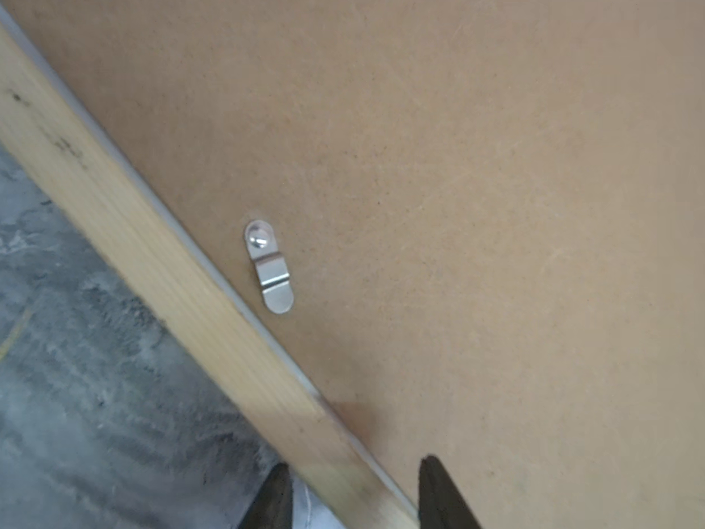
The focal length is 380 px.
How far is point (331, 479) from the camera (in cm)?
9.9
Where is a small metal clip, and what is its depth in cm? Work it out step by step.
Position in the image: (270, 264)
Endpoints: (255, 221), (285, 312)
Size in pixels = sqrt((285 - 255)^2 + (312 - 221)^2) = 96 px
Physical size ≈ 2.5 cm
Depth = focal length * physical size / size in pixels = 380 * 2.5 / 96 = 9.9 cm
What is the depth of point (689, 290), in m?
0.180
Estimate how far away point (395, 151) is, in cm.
12.2
